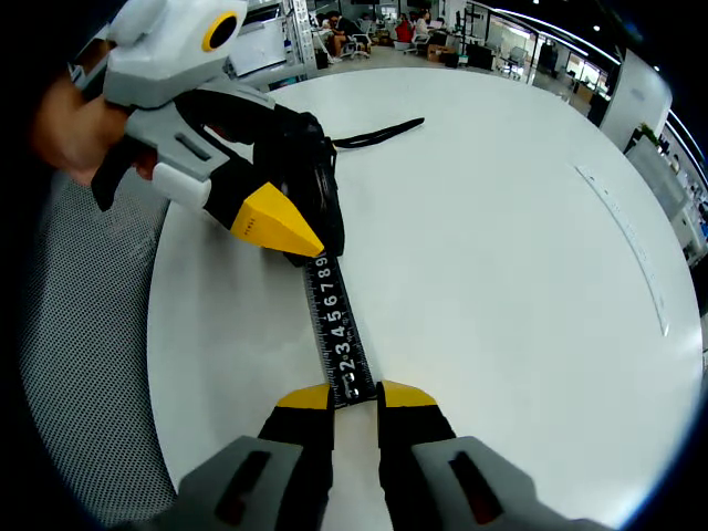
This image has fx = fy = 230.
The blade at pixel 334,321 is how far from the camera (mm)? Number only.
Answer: 128
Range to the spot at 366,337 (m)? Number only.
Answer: 0.139
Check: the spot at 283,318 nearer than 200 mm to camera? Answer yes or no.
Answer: Yes.
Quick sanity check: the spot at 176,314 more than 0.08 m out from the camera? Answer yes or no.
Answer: Yes.
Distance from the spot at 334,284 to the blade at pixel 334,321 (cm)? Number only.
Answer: 2.3
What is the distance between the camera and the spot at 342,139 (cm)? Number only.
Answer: 22.5
